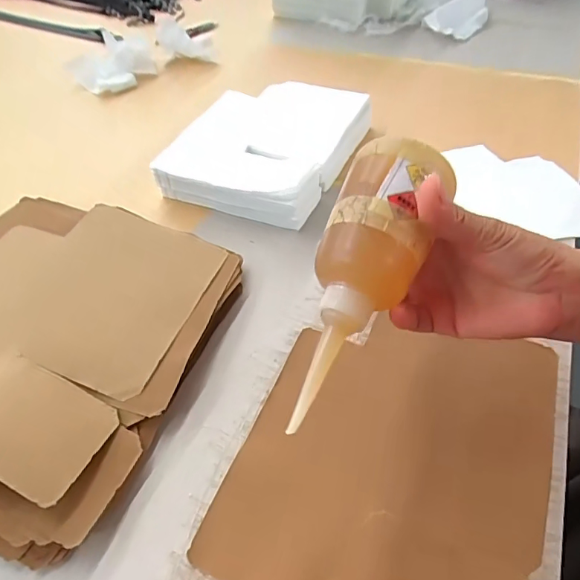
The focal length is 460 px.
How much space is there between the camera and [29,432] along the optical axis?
11.64 inches

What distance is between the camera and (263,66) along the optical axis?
2.842 feet

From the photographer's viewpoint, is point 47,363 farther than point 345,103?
No

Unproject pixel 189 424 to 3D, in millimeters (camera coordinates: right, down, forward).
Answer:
(-74, 99, 338)

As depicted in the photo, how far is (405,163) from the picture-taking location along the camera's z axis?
25.7 centimetres

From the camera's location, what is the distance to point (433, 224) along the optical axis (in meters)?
0.25

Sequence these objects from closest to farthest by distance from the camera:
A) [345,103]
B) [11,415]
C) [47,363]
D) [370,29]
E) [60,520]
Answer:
[60,520], [11,415], [47,363], [345,103], [370,29]

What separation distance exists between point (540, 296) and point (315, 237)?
252mm

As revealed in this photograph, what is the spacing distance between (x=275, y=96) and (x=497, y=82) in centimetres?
34.5

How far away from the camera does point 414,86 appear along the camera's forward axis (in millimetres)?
754

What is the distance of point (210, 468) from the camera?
312 millimetres

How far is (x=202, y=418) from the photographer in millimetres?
340

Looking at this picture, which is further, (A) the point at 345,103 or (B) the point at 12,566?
(A) the point at 345,103

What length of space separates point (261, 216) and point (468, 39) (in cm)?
55.9

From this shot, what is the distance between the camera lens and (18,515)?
26.9cm

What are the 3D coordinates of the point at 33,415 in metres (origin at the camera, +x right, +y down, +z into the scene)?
(-0.169, 0.083, 0.304)

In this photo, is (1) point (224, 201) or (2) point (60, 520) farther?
(1) point (224, 201)

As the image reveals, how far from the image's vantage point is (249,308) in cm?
40.8

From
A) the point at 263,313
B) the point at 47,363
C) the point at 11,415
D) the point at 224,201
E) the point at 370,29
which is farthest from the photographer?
the point at 370,29

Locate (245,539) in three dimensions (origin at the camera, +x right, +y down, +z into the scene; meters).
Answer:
(-0.027, 0.154, 0.286)

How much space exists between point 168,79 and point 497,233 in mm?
658

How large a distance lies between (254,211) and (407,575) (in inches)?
13.31

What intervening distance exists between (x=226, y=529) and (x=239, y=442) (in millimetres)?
56
